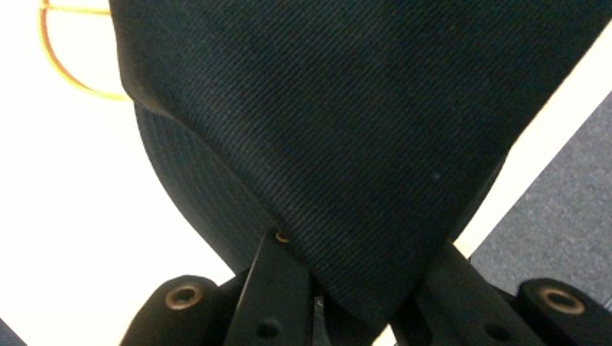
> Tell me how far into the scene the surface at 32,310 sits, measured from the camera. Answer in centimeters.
26.5 cm.
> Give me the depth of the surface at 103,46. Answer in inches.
11.2 in.
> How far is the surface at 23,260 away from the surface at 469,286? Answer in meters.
0.349 m.
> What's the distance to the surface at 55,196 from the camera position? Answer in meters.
0.273 m.
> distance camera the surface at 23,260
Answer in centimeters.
26.9 cm.
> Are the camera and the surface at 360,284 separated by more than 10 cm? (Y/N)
N.
